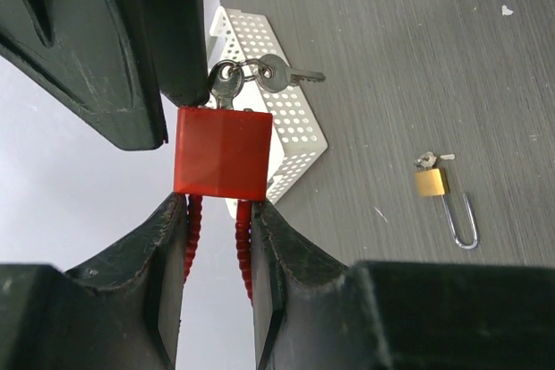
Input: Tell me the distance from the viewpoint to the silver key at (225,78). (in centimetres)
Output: 14.8 cm
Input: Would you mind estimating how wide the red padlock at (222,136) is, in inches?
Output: 1.2 in
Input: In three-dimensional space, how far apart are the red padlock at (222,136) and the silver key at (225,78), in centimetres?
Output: 3.0 cm
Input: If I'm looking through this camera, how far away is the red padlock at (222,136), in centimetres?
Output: 13.0 cm
